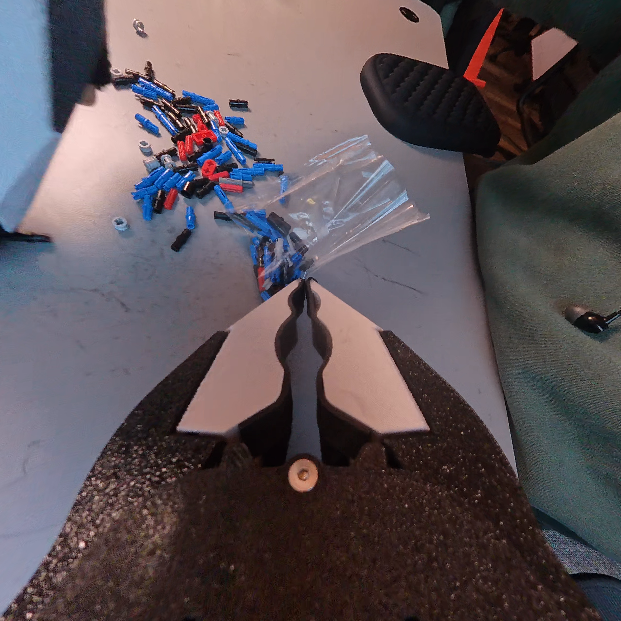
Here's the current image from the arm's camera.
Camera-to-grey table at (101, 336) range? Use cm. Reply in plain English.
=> 13.4 cm, roughly.
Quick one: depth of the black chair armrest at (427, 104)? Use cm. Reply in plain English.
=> Roughly 28.3 cm from the viewpoint.
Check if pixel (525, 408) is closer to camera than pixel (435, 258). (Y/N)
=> Y
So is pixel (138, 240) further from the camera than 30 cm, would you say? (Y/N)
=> N
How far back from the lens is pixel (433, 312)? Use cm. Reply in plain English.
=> 20.9 cm, roughly.
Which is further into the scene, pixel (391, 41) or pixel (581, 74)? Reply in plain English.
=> It's pixel (581, 74).
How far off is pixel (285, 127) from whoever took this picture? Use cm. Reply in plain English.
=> It's 23.2 cm away.
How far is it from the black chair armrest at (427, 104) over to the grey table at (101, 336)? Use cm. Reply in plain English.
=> About 36.5 cm, straight-line.
